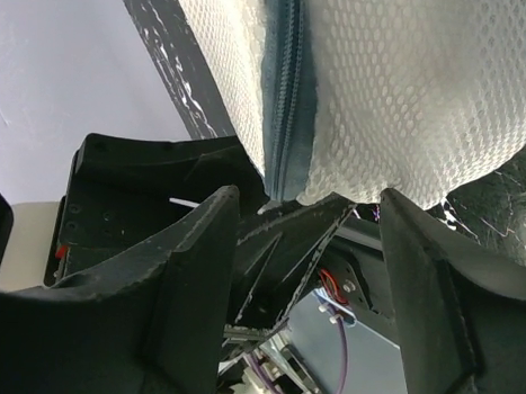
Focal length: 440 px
What's the distance between the gripper's fingertips and the bag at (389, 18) (inches)?
=> 2.5 in
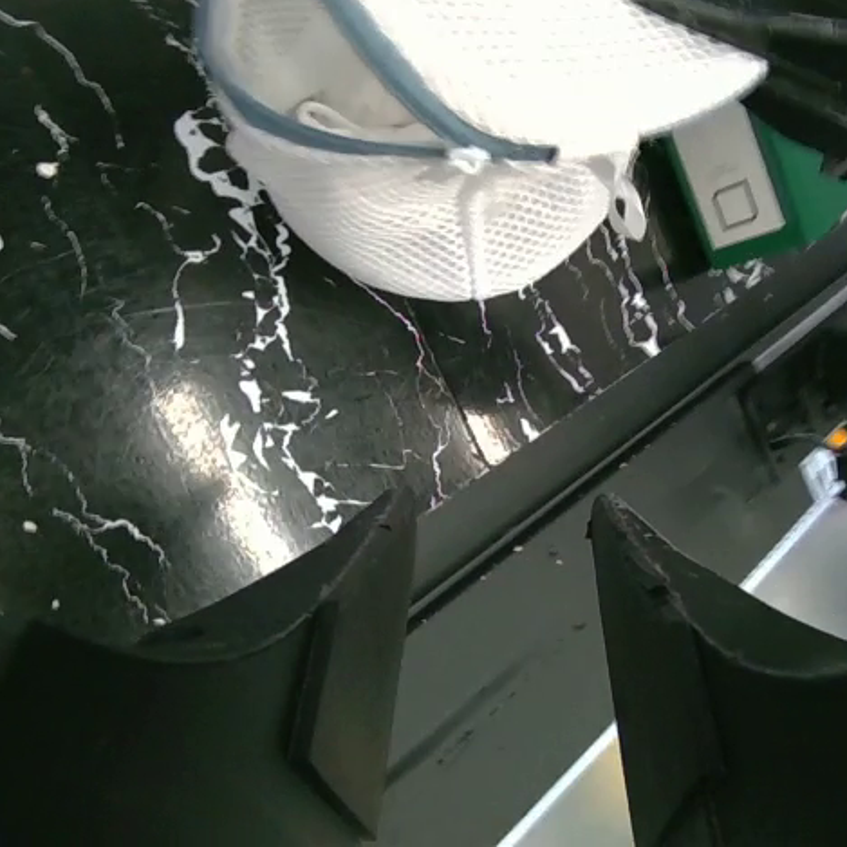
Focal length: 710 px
What's the distance between the gripper's fingertips and the laundry bag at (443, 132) (inches)?
=> 3.7 in
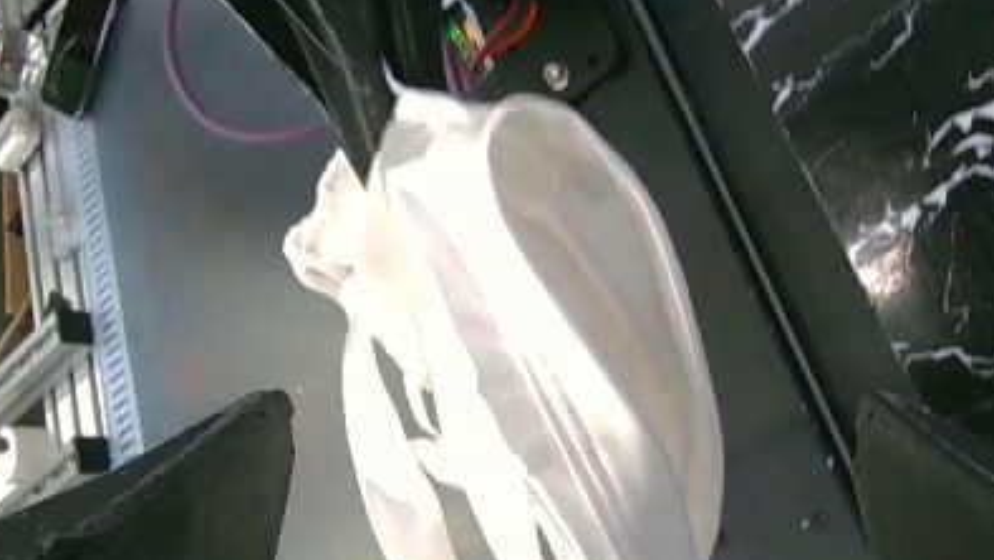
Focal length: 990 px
What's the distance between the gripper's fingertips and the bag at (503, 253) (inches)?
=> 1.2 in
